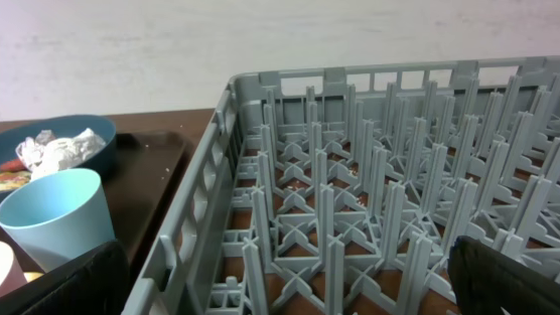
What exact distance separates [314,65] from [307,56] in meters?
0.021

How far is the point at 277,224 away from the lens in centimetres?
32.1

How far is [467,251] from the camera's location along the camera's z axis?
0.273 ft

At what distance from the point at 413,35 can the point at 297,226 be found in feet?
1.349

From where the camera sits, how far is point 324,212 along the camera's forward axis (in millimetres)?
255

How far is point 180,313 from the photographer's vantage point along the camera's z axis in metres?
0.215

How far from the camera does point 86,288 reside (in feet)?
0.259

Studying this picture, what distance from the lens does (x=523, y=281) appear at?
67 mm

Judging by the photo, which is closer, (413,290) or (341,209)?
(413,290)

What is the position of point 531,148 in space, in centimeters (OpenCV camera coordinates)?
(31.5, -1.1, 40.4)

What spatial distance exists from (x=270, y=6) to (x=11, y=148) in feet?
1.442

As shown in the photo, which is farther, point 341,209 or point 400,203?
point 341,209

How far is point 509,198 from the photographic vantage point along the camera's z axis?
1.082ft

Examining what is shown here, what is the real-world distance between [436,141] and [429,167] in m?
0.122

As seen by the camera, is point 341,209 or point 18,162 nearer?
point 341,209

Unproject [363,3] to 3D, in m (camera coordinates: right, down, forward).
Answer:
(0.133, -0.247, 0.514)

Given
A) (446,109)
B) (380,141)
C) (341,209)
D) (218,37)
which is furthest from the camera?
(218,37)

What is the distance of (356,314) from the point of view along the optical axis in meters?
0.237

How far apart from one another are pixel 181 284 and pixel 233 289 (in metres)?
0.060

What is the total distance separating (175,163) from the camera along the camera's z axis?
449mm

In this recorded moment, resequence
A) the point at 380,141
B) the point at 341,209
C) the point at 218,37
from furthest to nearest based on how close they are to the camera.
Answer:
the point at 218,37, the point at 380,141, the point at 341,209

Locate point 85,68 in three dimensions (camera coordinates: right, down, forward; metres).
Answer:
(-0.349, -0.159, 0.579)

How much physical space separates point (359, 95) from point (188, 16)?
1.000 ft
